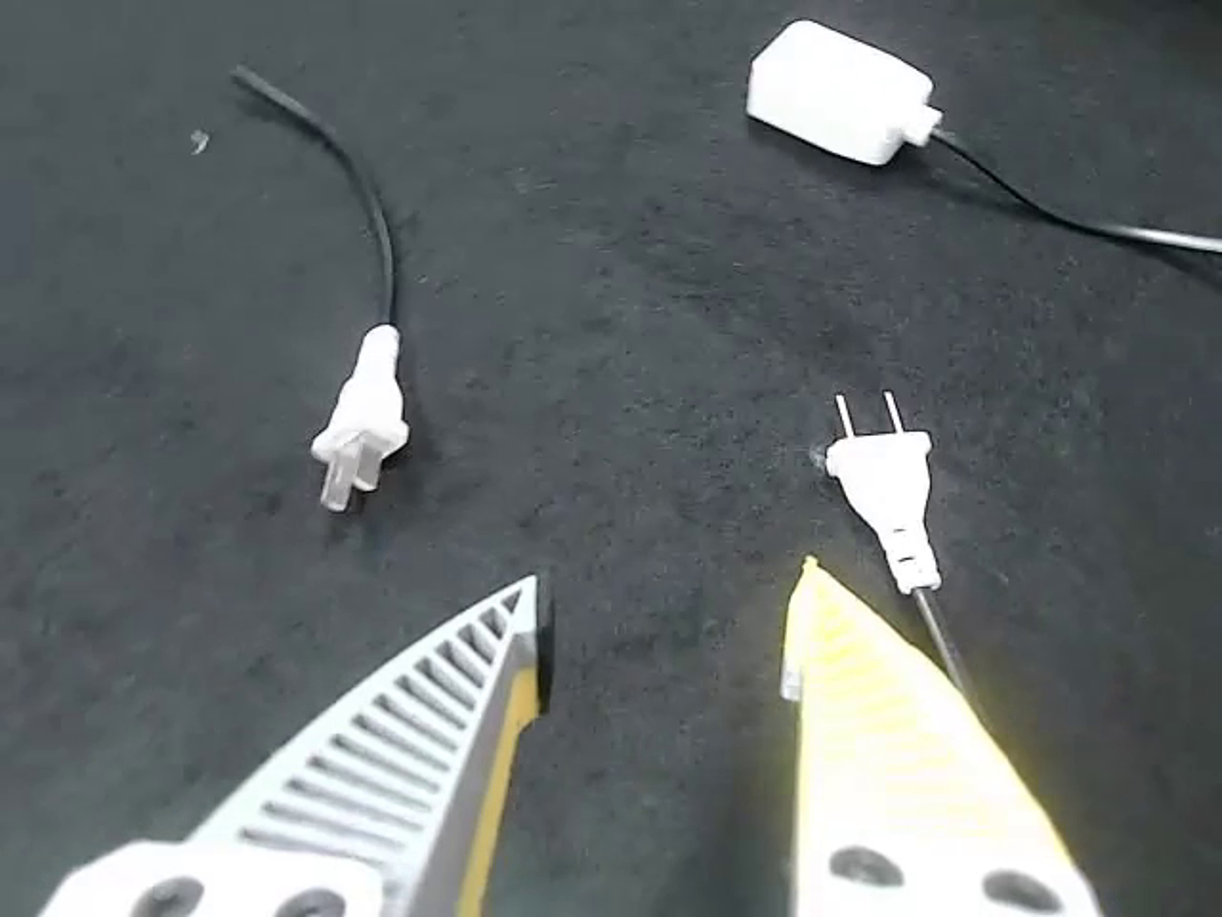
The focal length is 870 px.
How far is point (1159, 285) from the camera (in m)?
0.248
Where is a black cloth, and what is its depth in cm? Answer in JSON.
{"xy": [652, 285], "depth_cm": 24.6}
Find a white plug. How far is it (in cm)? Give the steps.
Position in the image: (367, 428)
Edges: (327, 508), (396, 365)
Span in pixels = sqrt((396 - 327)^2 + (508 - 365)^2) = 159 px
Actual span ≈ 4.1 cm
Depth = focal length * actual span / span in pixels = 870 * 4.1 / 159 = 22.4 cm
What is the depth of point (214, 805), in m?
0.185
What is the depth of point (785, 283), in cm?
24.6
